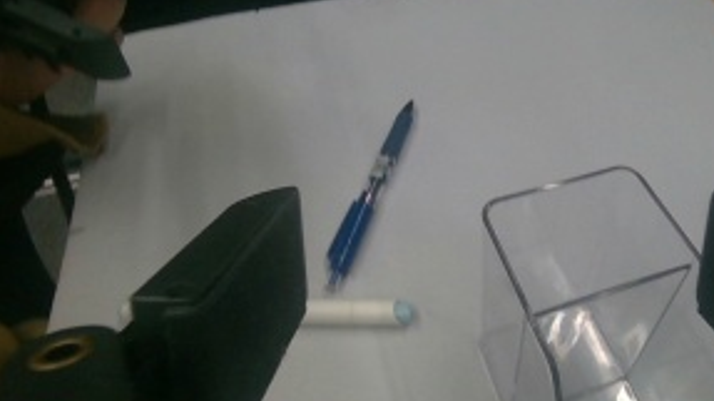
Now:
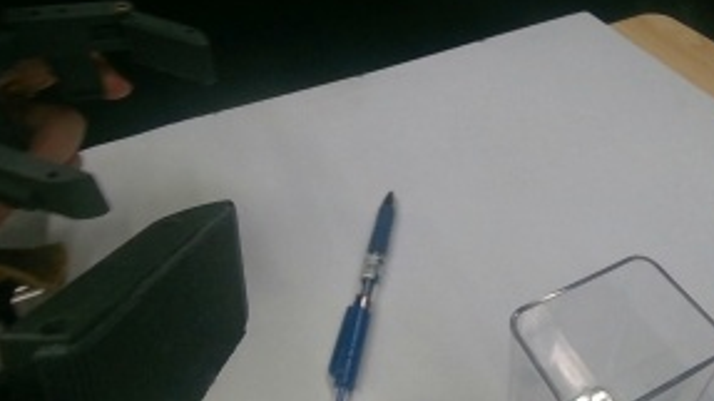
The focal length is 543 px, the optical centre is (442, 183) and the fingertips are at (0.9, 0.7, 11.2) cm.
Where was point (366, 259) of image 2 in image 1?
[377, 160]
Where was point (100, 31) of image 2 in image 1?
out of view
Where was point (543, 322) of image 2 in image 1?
[517, 218]
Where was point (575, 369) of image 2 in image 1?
[548, 270]
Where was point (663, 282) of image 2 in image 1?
[645, 196]
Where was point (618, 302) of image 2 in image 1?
[599, 211]
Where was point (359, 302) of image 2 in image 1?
[364, 198]
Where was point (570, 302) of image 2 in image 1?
[549, 203]
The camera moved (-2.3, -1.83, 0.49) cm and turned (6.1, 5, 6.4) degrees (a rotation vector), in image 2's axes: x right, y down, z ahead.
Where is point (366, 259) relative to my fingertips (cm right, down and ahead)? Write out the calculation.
In image 1: (377, 160)
Lens distortion: small
With the camera's turn undone = (377, 160) rotated by (-6.1, -5, -6.4) degrees = (329, 228)
Parallax in x = 329 - 366 = -37 px
Pixels from centre = 329 - 442 = -113 px
Depth = (focal length * move right - pixels from centre * move ahead) / parallax = (543 * (-2.3) - (-113) * 0.49) / (-37) = (-1248.9 - (-55.37)) / (-37) = -1193.53 / (-37) = 32.3 cm
Right of the camera = (x - centre x) * depth / focal length = (366 - 442) * 32.3 / 543 = -4.5 cm
Down from the camera = (y - centre y) * depth / focal length = (259 - 183) * 32.3 / 543 = 4.5 cm
Offset = (right, down, depth) - fingertips = (-4.5, 4.5, 32.3) - (0.9, 0.7, 11.2) = (-5.4, 3.8, 21.1) cm
If I closed now, would that point be between the fingertips? no
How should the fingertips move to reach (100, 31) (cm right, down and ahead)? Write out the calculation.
In image 1: out of view, so can't triangulate
Estimated depth ≈ 24.8 cm
Right of the camera ≈ -15.8 cm
Down from the camera ≈ -7.0 cm
Offset = (right, down, depth) - fingertips = (-15.8, -7.0, 24.8) - (0.9, 0.7, 11.2) = (-16.7, -7.7, 13.6) cm
If I closed now, would that point be between the fingertips? no
